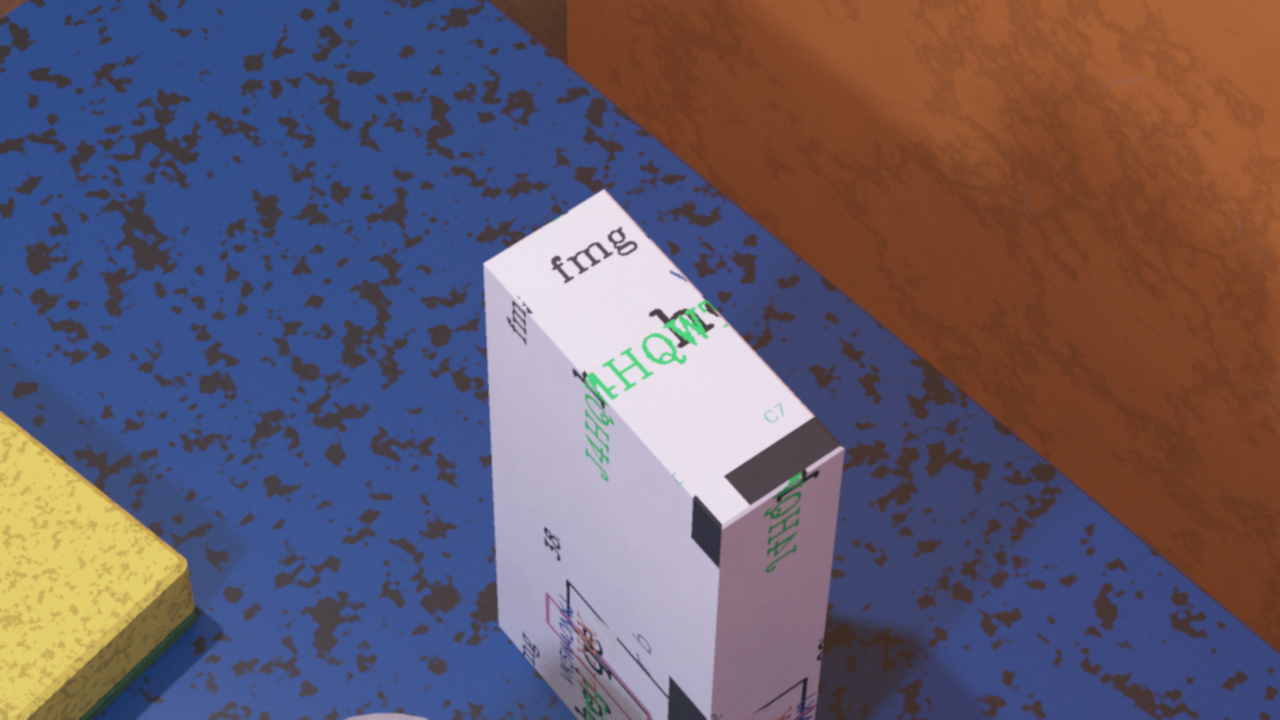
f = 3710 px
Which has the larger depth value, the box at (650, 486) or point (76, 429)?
point (76, 429)

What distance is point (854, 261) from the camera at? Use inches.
56.1 inches

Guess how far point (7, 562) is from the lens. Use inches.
40.5 inches

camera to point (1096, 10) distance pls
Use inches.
47.0 inches

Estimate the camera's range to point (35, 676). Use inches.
39.8 inches

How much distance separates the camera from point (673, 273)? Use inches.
35.5 inches

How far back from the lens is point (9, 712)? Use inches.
39.5 inches

